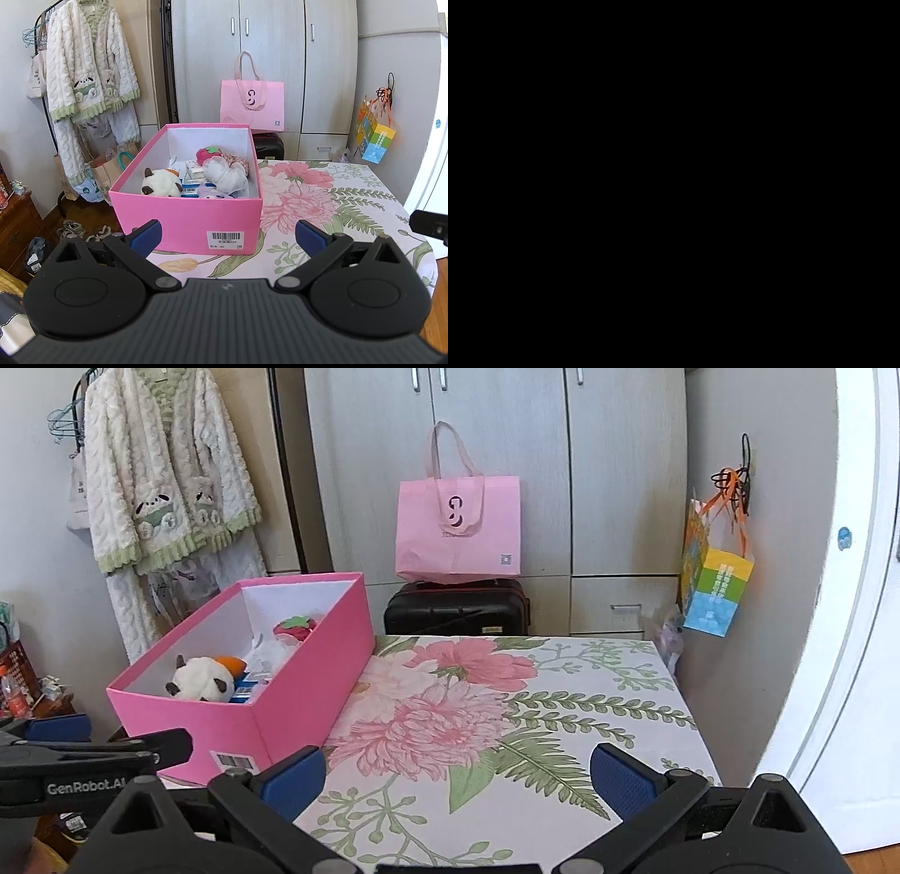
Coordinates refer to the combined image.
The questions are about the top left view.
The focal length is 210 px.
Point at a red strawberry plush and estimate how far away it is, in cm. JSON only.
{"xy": [208, 154], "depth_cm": 43.0}
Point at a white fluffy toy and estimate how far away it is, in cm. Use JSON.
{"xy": [225, 174], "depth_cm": 37.6}
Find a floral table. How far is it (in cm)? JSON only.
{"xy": [349, 213], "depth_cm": 35.9}
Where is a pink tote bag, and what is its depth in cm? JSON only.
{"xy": [252, 103], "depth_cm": 95.7}
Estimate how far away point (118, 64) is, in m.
0.896
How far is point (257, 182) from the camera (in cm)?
28.0
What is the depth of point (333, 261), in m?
0.067
